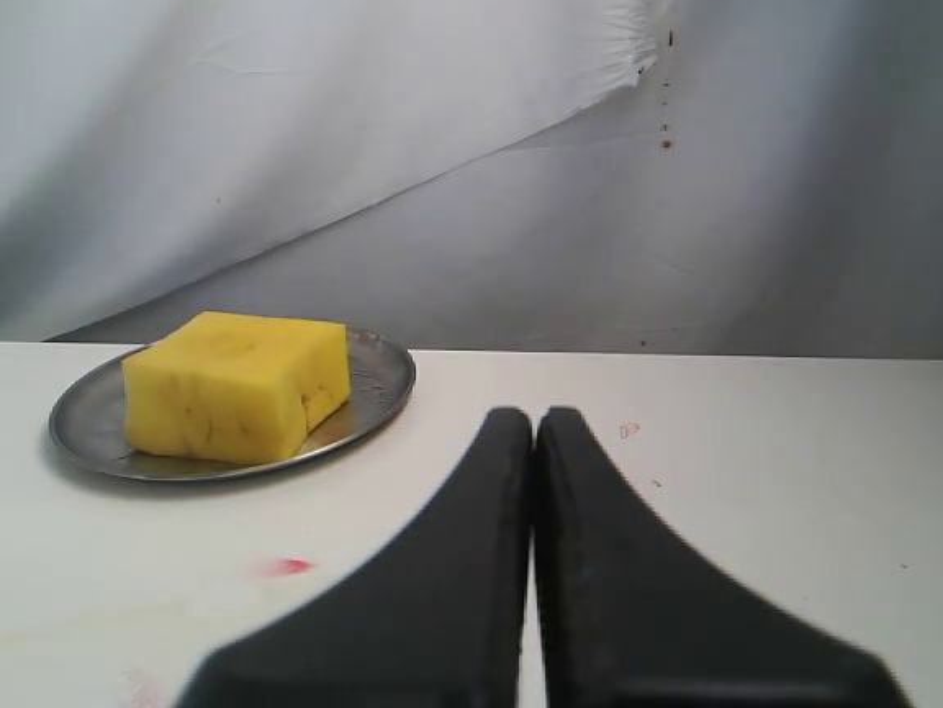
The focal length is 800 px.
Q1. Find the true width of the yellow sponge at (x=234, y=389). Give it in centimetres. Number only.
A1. 15.3

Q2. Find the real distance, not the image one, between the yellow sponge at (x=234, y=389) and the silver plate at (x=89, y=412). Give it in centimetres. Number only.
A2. 15.7

